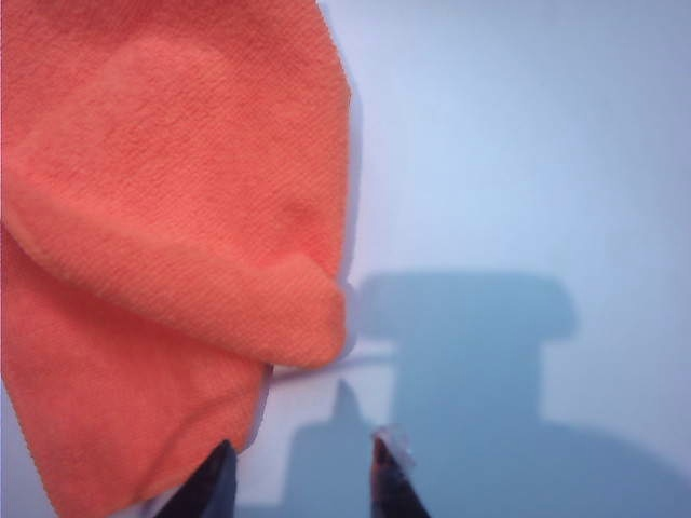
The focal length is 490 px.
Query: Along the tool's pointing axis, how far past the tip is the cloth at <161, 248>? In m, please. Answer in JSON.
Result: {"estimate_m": 0.070}
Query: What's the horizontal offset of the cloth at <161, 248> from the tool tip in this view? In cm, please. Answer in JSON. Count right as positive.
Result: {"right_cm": -5.2}
